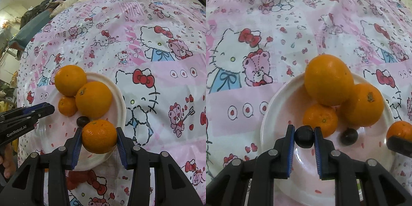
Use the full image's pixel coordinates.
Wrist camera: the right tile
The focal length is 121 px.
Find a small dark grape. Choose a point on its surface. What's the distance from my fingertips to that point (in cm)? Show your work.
Where the fingertips would meet: pixel (303, 130), depth ≈ 13.1 cm
Small dark grape: pixel (304, 136), depth ≈ 11.1 cm
Ahead = object depth - fingertip depth = 11.1 - 13.1 = -2.0 cm
Right of the fingertips ≈ 0.1 cm
Down from the fingertips ≈ 0.1 cm
Distance = sqrt(ahead^2 + right^2 + down^2) = sqrt((-2.0)^2 + 0.1^2 + 0.1^2) = 2.0 cm
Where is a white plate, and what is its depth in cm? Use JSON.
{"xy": [271, 118], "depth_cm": 14.1}
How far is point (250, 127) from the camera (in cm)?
14.0
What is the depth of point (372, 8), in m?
0.247
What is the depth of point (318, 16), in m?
0.205
